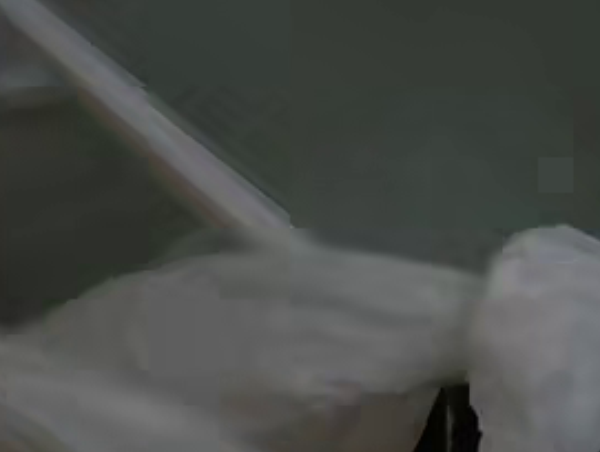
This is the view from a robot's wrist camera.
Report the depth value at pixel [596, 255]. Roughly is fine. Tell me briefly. Approximately 0.09 m.
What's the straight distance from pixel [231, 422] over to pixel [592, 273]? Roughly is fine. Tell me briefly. Approximately 0.05 m.
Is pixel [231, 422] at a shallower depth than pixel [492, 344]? no
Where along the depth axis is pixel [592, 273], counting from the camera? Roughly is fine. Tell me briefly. About 0.09 m from the camera.
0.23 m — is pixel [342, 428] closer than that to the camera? yes
